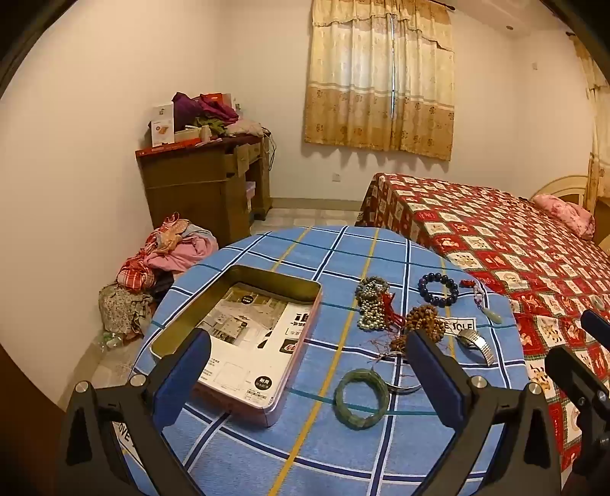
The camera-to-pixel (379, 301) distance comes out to 34.1 centimetres.
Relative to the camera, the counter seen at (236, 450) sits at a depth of 16.0 centimetres.
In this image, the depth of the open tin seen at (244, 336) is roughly 29.2 centimetres.
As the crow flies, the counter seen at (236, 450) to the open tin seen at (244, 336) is 15.4 centimetres.
